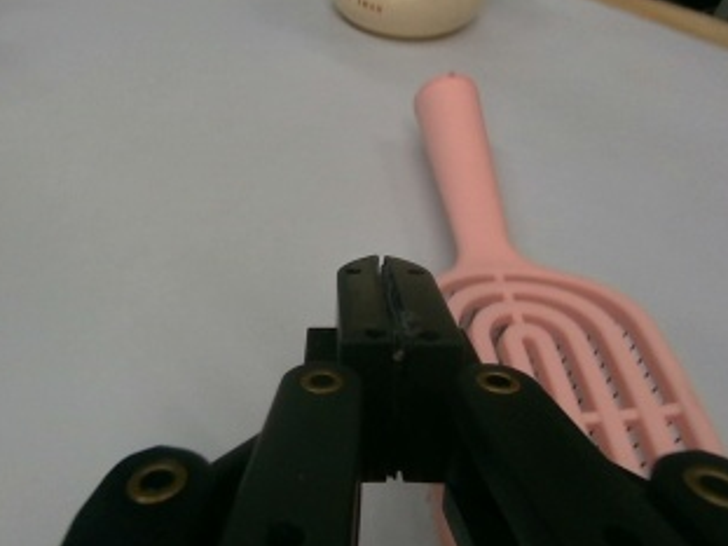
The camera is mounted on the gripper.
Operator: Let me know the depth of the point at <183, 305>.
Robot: 18.9 cm
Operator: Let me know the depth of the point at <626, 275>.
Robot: 21.8 cm
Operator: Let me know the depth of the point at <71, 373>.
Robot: 16.8 cm
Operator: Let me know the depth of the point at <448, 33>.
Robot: 34.0 cm
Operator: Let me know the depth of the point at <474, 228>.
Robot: 19.1 cm
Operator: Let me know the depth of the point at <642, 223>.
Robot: 23.8 cm
